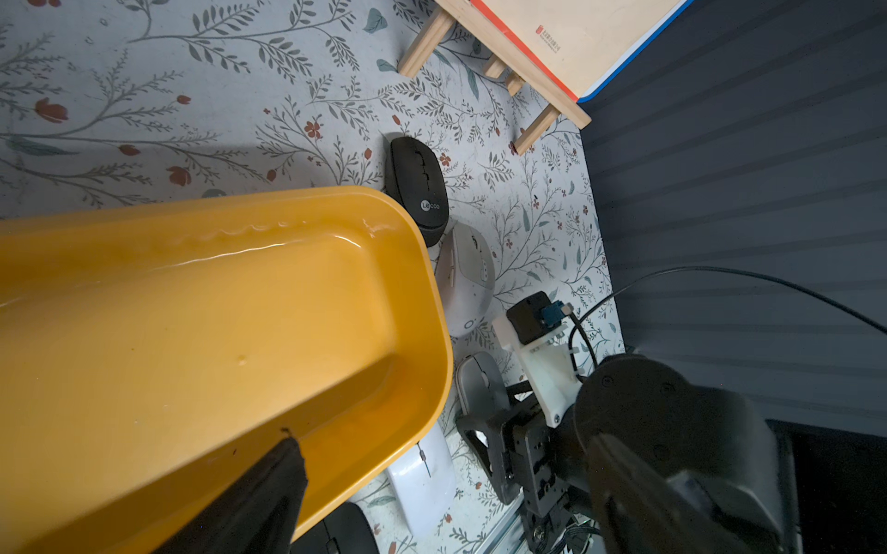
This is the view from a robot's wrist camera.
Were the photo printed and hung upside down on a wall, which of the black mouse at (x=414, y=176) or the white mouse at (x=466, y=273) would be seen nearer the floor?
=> the black mouse
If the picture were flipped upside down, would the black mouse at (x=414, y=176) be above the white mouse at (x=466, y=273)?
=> no
